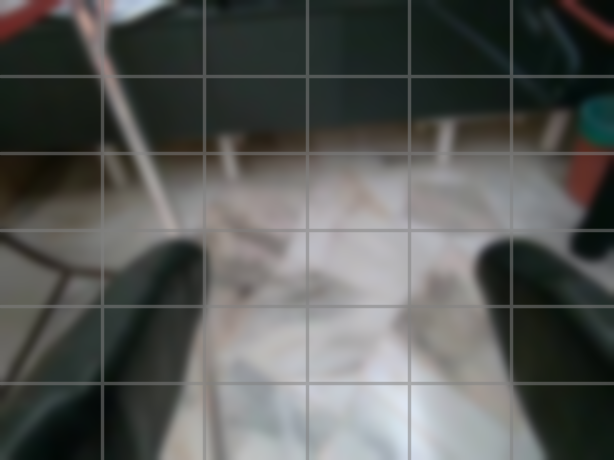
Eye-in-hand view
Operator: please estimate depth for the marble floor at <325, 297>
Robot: Maybe 1.006 m.
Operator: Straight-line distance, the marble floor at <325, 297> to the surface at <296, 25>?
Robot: My estimate is 0.663 m.
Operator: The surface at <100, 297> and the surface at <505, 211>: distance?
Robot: Somewhere around 1.280 m.
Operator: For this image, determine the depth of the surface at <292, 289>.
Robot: About 1.028 m from the camera.
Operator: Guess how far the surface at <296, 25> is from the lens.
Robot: Roughly 1.033 m.
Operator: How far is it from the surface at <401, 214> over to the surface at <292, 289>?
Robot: Just about 0.406 m.
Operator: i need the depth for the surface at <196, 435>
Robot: Estimated at 0.779 m.
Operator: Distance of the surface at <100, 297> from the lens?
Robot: About 0.075 m from the camera.
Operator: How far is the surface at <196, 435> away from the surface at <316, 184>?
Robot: About 0.804 m apart.
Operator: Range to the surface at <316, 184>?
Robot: The depth is 1.346 m.
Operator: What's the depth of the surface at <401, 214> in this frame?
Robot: I'd estimate 1.215 m.
